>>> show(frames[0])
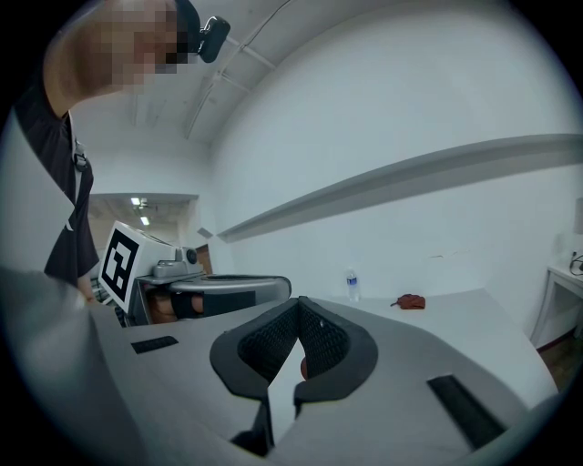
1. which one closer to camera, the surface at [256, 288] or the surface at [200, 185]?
The surface at [256, 288]
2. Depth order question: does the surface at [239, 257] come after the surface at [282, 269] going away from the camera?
Yes
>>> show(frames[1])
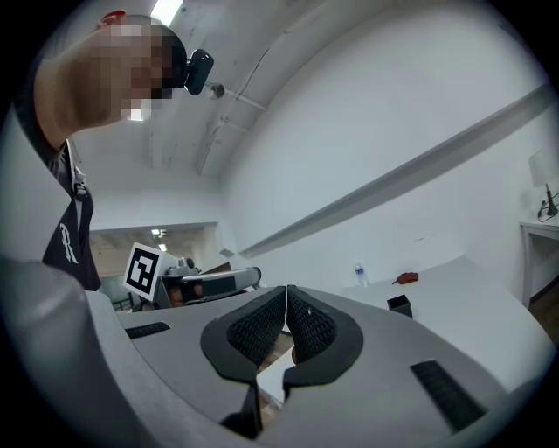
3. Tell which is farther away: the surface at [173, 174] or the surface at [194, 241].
The surface at [194, 241]
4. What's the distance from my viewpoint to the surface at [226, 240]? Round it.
1.9 m
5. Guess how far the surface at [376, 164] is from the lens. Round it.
0.7 m
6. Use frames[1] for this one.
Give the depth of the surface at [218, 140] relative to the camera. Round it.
1.6 m
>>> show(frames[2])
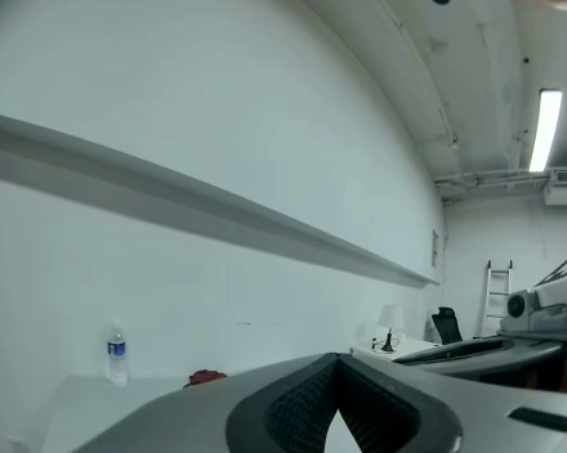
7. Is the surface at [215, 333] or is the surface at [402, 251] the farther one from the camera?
The surface at [402, 251]
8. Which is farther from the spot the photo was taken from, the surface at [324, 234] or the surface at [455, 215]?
The surface at [455, 215]
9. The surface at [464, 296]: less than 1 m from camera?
No
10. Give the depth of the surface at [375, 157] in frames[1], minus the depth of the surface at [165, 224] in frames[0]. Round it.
-3.2 m
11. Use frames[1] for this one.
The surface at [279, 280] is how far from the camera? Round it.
1.5 m
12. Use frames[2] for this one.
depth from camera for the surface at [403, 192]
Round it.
1.5 m
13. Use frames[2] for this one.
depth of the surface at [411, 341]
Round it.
1.2 m
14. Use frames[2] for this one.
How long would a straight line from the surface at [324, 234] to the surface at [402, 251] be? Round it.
0.9 m
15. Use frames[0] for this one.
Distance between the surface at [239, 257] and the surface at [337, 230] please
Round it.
1.2 m
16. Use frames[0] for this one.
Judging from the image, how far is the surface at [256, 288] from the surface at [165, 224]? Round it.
5.9 m
